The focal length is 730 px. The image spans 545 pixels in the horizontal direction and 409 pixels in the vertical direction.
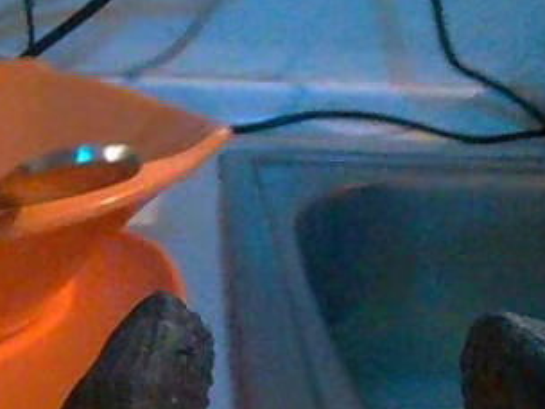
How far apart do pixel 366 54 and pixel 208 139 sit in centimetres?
33.7

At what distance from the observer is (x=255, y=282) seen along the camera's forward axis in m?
0.283

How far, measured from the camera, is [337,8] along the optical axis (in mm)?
513

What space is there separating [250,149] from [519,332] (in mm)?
386

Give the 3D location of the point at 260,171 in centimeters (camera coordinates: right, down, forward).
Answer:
(-0.6, -1.9, 43.2)

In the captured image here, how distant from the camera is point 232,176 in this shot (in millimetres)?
417

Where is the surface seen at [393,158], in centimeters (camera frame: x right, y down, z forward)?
(7.9, -2.9, 47.3)

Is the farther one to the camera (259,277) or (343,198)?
(343,198)

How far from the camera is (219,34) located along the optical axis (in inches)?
20.20

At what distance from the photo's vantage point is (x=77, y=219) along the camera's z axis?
169 mm

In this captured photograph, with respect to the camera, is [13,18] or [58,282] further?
[13,18]

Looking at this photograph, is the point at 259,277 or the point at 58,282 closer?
the point at 58,282

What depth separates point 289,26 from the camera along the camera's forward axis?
516mm

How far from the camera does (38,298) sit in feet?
0.692

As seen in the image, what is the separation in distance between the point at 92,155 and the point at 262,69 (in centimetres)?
41.7

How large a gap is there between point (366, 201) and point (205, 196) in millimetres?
104

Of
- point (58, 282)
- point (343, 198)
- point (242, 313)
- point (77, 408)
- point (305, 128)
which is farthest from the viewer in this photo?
point (305, 128)

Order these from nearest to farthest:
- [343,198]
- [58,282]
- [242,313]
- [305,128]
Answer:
[58,282] → [242,313] → [343,198] → [305,128]

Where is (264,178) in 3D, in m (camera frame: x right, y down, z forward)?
(-0.004, -0.014, 0.423)

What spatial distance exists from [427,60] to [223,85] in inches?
5.82

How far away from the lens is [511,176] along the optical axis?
0.467m

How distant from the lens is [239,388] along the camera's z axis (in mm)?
212

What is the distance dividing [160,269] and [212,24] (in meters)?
0.298
